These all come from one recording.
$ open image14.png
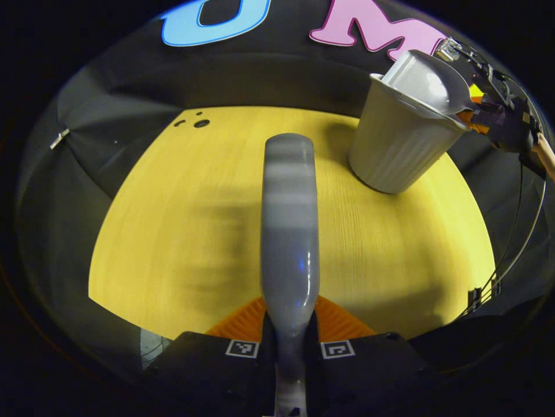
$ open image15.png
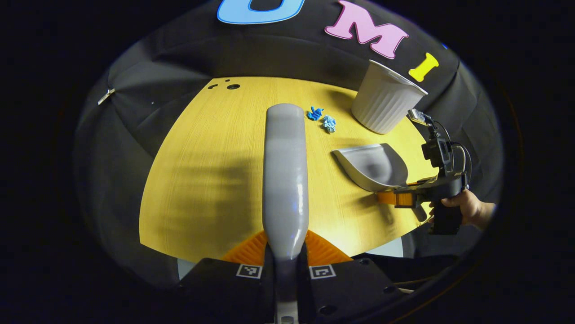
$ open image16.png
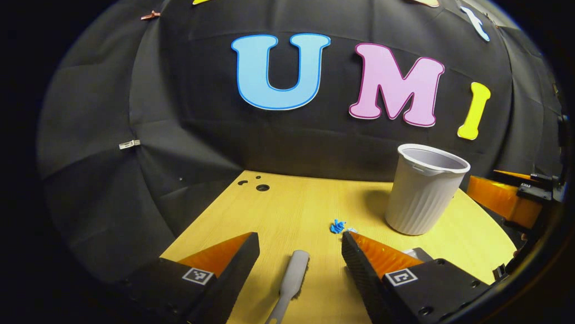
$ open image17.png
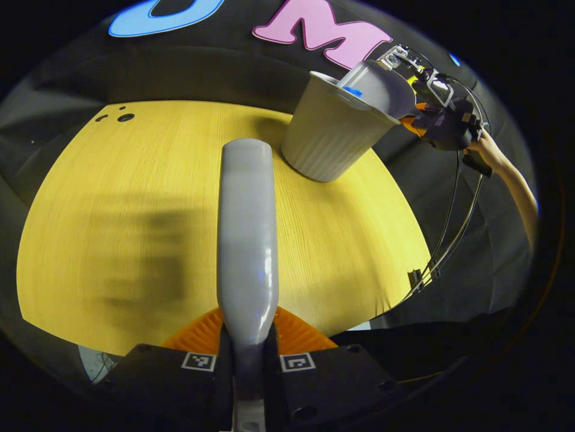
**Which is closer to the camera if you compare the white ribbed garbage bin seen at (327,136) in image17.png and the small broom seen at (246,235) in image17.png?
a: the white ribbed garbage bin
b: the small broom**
b

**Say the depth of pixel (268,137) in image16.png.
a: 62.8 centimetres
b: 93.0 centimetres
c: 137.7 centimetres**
a

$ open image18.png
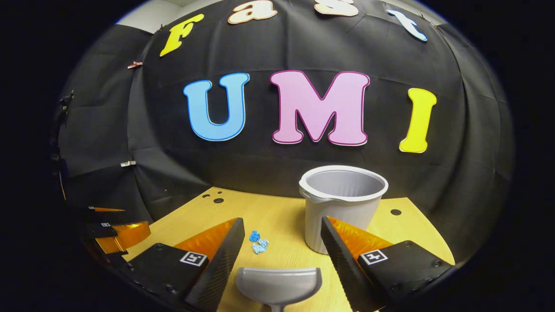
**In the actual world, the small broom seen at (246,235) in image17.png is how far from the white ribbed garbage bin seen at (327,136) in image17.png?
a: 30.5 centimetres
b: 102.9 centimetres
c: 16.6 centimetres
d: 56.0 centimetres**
a

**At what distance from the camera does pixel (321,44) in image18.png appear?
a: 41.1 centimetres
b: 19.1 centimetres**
a

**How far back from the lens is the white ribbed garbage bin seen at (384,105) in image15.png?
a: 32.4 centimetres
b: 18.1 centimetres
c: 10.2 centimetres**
a

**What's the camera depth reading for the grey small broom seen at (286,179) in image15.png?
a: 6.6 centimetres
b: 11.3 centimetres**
b

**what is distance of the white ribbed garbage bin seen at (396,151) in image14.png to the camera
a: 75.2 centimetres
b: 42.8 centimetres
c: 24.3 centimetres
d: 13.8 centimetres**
c

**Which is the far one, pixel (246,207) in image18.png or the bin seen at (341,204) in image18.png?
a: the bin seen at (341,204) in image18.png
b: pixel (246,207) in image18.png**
b

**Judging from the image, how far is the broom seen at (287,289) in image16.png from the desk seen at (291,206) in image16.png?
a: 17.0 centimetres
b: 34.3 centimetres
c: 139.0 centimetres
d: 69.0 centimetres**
b

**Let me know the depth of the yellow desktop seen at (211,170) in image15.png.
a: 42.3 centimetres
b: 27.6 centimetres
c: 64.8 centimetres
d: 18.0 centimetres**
b

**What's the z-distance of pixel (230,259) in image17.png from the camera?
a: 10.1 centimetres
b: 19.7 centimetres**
a

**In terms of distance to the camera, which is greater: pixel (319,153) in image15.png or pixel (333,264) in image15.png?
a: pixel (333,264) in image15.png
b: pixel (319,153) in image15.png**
b

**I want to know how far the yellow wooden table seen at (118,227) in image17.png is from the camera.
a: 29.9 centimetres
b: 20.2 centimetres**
b

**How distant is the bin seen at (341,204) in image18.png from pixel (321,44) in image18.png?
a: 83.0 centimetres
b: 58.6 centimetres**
b

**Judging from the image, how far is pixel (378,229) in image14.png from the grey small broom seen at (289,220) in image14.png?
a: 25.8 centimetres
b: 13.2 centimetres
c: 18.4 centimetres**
a

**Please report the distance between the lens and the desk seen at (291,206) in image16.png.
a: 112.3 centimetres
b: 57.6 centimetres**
b

